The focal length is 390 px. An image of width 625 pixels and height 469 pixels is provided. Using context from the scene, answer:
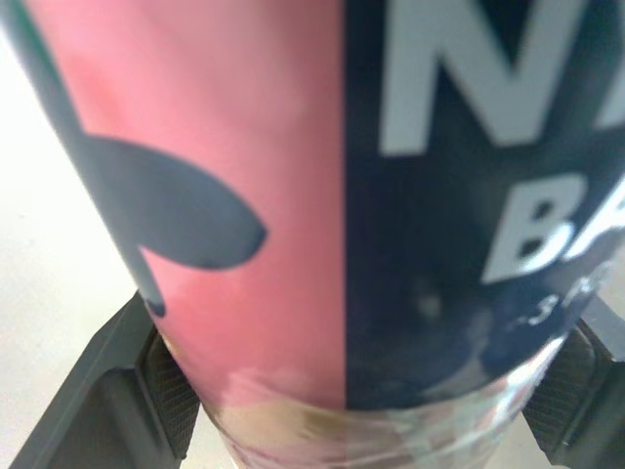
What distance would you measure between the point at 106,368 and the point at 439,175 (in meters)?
0.053

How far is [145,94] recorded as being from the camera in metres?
0.036

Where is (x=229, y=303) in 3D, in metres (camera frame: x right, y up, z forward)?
(-0.010, -0.009, 0.048)

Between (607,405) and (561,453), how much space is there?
1.4 cm

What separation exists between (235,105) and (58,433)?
51 millimetres

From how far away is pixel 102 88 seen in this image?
0.038m

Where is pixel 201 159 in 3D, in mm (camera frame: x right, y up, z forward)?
(-11, 7, 38)

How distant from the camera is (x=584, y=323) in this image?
0.058 m

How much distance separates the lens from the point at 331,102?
33mm

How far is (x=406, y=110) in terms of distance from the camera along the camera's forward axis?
34mm

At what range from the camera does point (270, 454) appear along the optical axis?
2.39 inches

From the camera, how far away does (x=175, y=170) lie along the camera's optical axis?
0.040 meters

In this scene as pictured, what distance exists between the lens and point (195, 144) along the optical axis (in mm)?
37

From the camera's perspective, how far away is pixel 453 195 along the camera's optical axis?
0.038 m

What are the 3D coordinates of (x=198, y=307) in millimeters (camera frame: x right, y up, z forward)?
(-15, -10, 51)
